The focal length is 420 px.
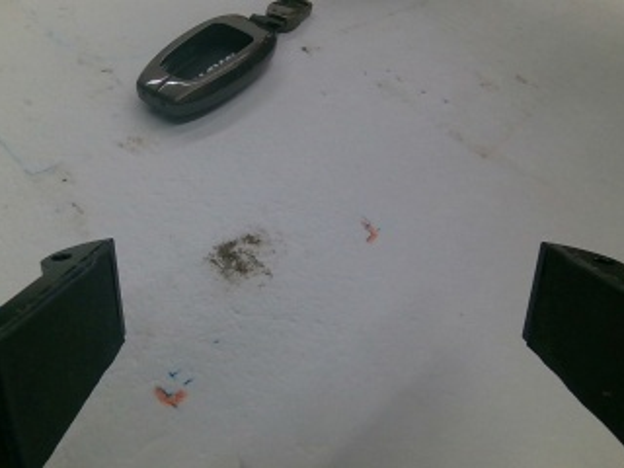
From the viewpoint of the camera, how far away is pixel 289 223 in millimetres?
171

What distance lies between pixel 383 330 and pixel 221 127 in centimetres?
11.7

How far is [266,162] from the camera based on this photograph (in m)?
0.190

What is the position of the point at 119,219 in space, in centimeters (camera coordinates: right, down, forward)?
(-7.2, -0.6, 15.4)

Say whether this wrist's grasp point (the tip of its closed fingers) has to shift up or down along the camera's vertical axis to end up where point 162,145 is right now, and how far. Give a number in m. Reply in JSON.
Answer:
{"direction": "up", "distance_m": 0.047}

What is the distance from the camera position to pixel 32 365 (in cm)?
5.8

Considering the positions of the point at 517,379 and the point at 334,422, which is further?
the point at 517,379

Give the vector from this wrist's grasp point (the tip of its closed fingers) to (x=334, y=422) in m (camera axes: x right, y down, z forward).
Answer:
(0.005, 0.049, 0.014)

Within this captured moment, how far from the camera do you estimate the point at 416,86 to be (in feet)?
0.839

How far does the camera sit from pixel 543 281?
96 millimetres

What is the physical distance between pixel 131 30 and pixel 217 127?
9.4 centimetres

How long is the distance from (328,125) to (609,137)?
17.8 centimetres

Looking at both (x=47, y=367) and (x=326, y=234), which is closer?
(x=47, y=367)

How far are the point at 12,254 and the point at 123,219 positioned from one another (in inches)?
1.50

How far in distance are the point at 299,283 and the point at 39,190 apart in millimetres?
105

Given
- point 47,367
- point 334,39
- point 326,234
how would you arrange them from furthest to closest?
point 334,39 > point 326,234 > point 47,367

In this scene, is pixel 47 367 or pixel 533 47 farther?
pixel 533 47

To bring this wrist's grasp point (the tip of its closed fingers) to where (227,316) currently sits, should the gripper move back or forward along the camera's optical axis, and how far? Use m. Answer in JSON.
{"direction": "forward", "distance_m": 0.027}

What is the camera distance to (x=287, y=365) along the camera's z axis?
135 mm

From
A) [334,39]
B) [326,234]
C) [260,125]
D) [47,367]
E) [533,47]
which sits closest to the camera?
[47,367]

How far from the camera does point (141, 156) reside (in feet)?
0.576

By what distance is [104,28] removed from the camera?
0.745ft

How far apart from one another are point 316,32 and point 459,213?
0.156 m

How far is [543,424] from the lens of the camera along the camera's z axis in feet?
0.470

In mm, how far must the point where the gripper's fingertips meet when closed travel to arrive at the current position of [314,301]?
41

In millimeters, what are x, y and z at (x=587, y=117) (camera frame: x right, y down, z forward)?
(172, -73, 277)

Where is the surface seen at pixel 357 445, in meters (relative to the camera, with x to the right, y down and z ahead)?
(0.013, 0.062, 0.125)
